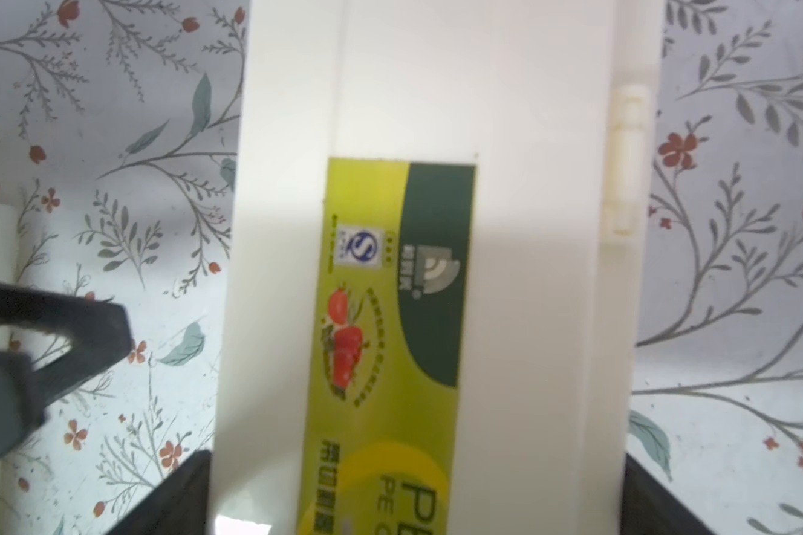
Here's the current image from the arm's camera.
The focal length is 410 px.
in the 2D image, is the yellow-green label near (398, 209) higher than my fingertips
Yes
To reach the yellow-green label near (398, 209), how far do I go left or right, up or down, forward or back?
Left by 0.003 meters / up by 0.058 meters / forward by 0.013 meters
